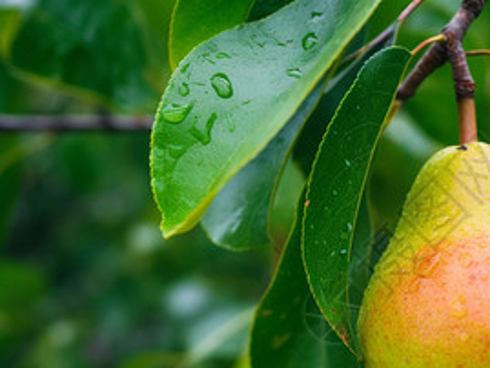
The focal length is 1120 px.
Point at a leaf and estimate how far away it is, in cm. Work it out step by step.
Pixel: (347, 183)
Endpoints: (321, 310), (376, 55)
Apparent size = sqrt((376 - 321)**2 + (310 - 55)**2) = 261 px
True size ~ 7.9 cm
Distance = focal length * true size / apparent size = 1120 * 7.9 / 261 = 33.9 cm
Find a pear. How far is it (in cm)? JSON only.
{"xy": [472, 306], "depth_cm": 32.7}
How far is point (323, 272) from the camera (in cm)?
33.3
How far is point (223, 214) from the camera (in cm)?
40.8
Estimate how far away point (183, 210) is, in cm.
31.0
